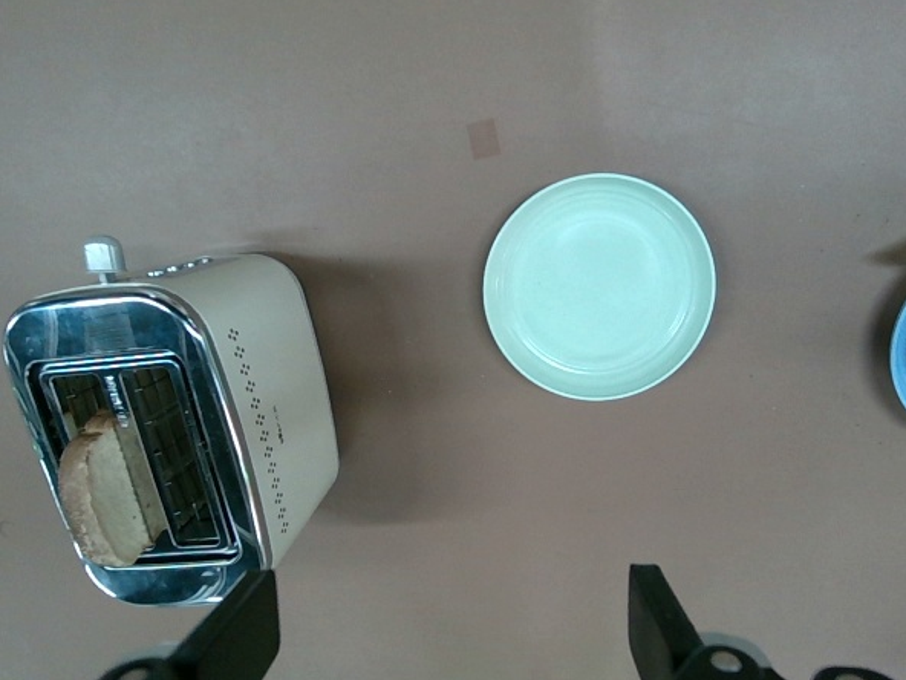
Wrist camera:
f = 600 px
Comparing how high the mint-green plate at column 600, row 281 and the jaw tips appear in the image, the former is higher.
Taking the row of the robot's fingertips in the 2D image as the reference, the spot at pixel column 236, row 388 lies above it.
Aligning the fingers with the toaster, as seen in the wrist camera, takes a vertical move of 5cm up.
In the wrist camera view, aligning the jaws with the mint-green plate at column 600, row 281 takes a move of 10cm right and 10cm up.
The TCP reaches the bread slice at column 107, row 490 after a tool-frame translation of 25cm left, 5cm down and 23cm forward.
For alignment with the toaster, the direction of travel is left.
